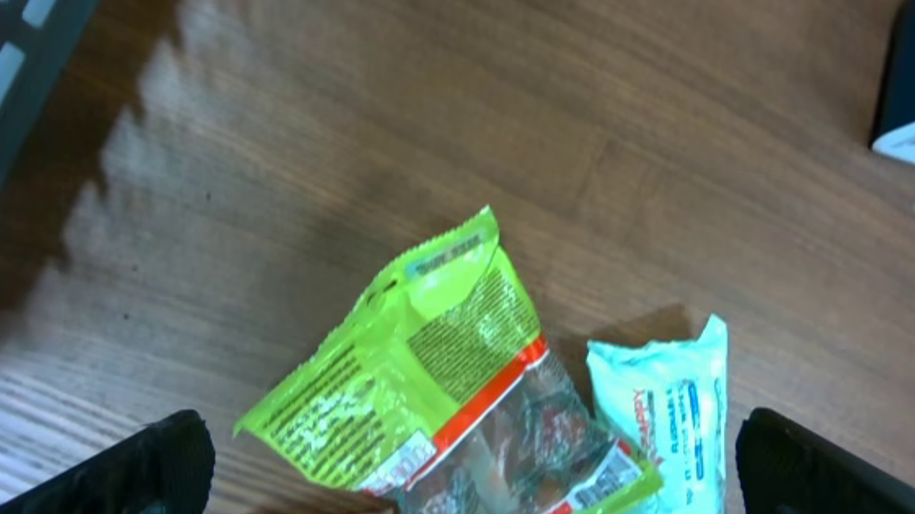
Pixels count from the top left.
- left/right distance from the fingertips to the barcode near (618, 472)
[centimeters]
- Right 6.9 cm.
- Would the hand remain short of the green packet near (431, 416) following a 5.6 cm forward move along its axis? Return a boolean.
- True
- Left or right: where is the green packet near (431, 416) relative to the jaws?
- Left.
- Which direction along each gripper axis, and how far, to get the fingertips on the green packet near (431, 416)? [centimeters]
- Left 1.9 cm, down 9.1 cm and forward 10.2 cm.
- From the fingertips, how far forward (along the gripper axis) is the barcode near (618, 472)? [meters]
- 0.113 m.
